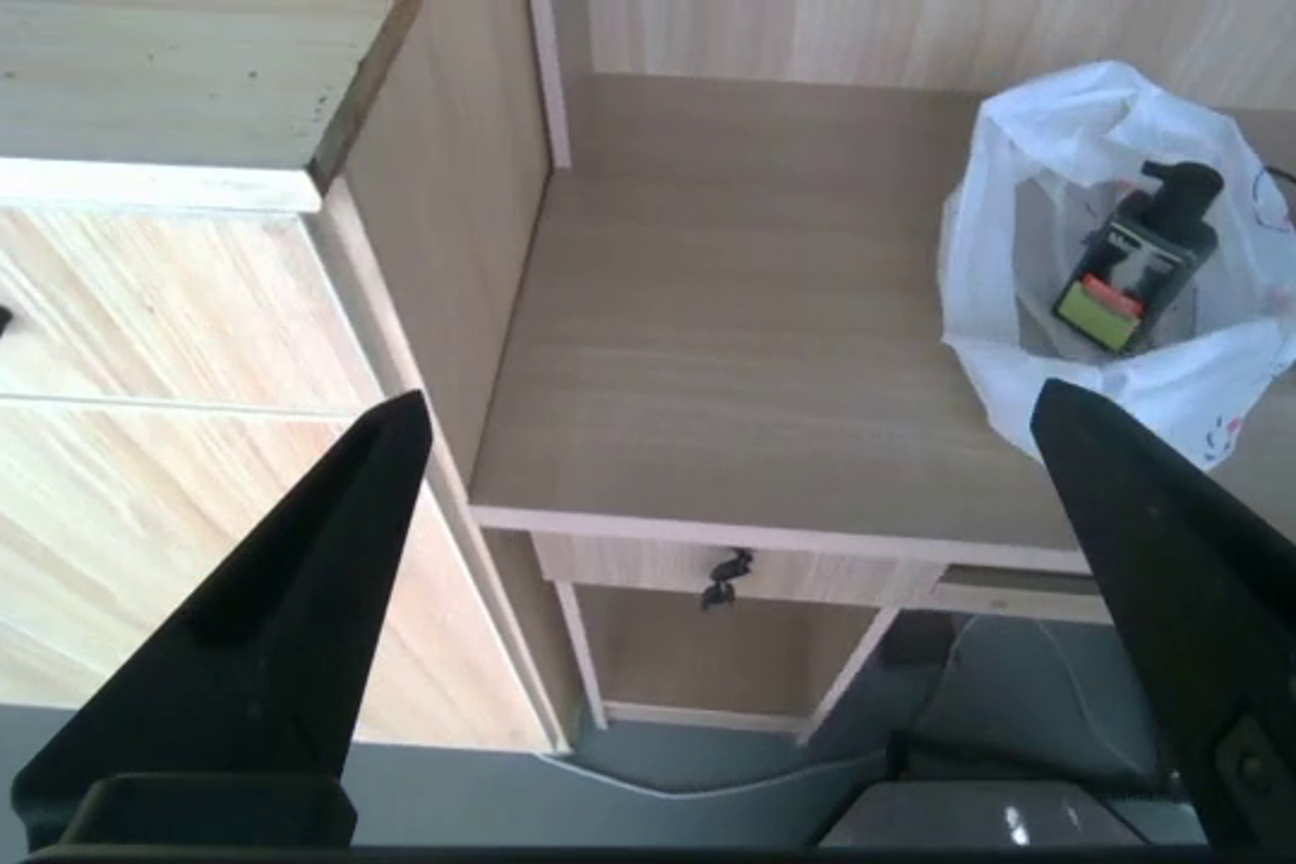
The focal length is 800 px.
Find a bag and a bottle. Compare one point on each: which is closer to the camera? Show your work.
Bag: at (1078, 123), depth ~ 56.9 cm
Bottle: at (1153, 241), depth ~ 48.3 cm
Compare the depths: 48.3 < 56.9
Answer: bottle
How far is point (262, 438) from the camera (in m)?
0.411
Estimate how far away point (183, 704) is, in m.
0.076
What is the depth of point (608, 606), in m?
1.035
